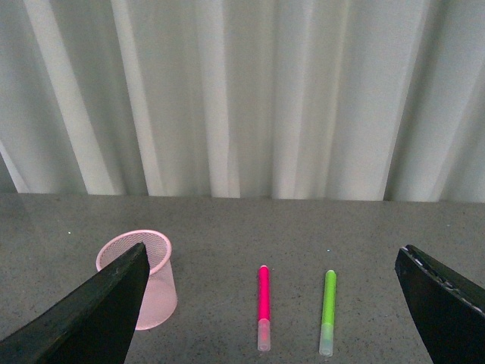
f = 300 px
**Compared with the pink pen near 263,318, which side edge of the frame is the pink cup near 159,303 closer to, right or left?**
left

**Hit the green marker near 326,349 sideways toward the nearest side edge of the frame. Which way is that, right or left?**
right

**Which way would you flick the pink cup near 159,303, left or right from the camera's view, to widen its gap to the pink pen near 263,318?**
left

